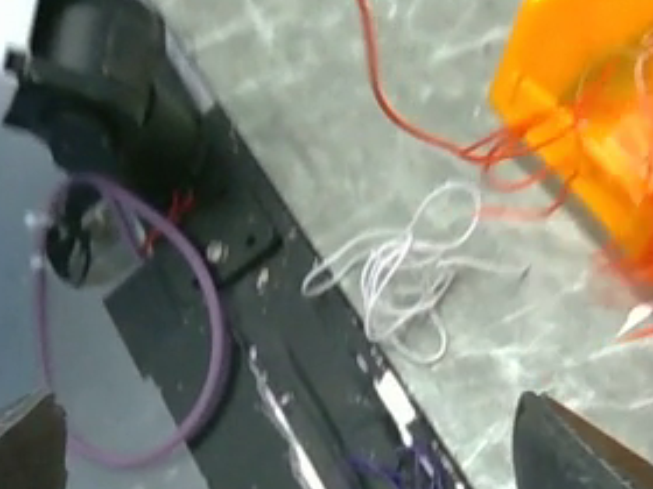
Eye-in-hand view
Along the camera's viewing axis, pixel (180, 185) is 56 cm out.
The range from the camera to pixel (430, 399) is 46 cm.
Pixel (180, 185) lies at a distance from pixel (558, 157) of about 23 cm.
Of pixel (369, 275) and pixel (649, 392), the one nearer the lens is pixel (649, 392).
Between pixel (169, 427) and pixel (649, 392), the distance is 26 cm.
